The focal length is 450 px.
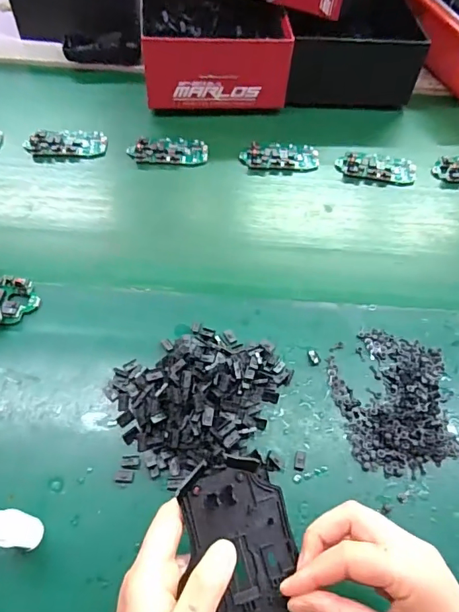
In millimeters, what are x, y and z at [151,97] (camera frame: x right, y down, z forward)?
(-102, -272, 591)

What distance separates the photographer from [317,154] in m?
0.580

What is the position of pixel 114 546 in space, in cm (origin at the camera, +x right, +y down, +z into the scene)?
(-8.3, 17.5, 32.9)

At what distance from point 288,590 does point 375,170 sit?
0.469 metres

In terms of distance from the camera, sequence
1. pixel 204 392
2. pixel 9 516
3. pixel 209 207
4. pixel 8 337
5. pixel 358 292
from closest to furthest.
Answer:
pixel 9 516 < pixel 204 392 < pixel 8 337 < pixel 358 292 < pixel 209 207

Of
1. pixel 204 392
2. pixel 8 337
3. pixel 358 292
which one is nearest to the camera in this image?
pixel 204 392

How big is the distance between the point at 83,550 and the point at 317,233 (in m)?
0.374

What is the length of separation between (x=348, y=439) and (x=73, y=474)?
0.722 ft

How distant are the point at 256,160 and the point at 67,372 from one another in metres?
0.338

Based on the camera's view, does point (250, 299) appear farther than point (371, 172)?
No

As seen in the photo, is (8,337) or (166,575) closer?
(166,575)

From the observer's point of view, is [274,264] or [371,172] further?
[371,172]

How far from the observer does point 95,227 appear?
0.505m

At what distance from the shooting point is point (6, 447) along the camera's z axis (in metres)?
0.359

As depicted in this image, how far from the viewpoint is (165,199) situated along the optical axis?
0.527 m

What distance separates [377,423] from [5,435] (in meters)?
0.303

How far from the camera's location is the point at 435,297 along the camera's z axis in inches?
18.31

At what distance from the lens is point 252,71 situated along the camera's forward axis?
0.580 meters

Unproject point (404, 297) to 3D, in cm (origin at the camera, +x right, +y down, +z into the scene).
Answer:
(17.8, -0.8, 46.1)

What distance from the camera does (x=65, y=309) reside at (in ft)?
1.414

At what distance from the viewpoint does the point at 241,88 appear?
1.957ft

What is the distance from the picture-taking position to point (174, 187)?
540 millimetres

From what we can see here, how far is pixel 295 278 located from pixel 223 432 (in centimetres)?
18.3
